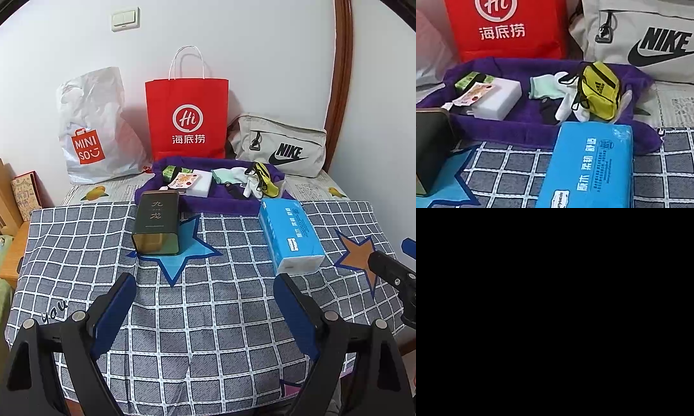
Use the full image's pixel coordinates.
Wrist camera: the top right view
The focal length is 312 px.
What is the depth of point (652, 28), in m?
0.517
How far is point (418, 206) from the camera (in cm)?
37.2
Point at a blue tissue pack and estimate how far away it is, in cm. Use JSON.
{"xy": [590, 189], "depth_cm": 29.7}
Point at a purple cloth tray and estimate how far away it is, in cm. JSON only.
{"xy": [509, 131], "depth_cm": 43.3}
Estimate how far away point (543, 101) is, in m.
0.520
